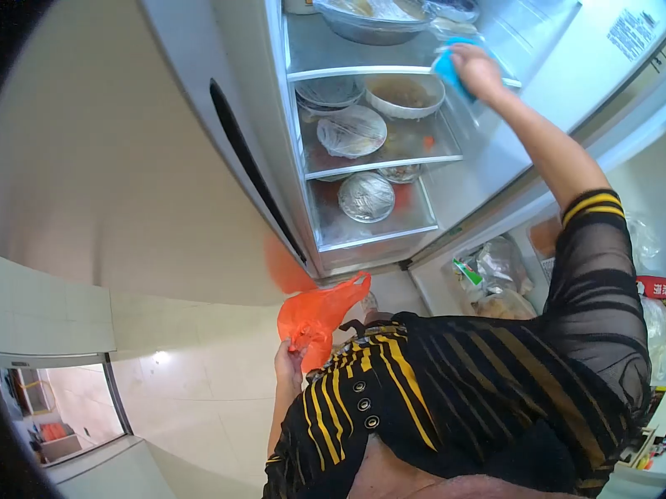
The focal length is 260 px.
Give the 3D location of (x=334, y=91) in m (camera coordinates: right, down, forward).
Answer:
(-0.005, -0.390, 0.544)

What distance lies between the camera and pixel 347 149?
1.860 feet

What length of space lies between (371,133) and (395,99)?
157 millimetres

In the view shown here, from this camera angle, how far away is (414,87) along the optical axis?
0.59m

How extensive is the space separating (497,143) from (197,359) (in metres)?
1.70

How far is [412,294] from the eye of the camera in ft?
4.38

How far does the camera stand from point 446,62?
0.30 m

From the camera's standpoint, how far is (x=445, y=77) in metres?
0.31

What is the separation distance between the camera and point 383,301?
137.9 cm

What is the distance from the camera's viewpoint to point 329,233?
909 millimetres

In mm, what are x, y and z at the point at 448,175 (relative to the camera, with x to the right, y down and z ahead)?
(360, -237, 725)

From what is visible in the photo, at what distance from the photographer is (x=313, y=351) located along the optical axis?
1.947 feet

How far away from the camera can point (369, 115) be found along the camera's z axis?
614mm

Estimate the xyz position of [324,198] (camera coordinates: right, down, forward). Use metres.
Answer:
(-0.030, -0.177, 0.885)

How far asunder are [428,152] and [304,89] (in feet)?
1.46
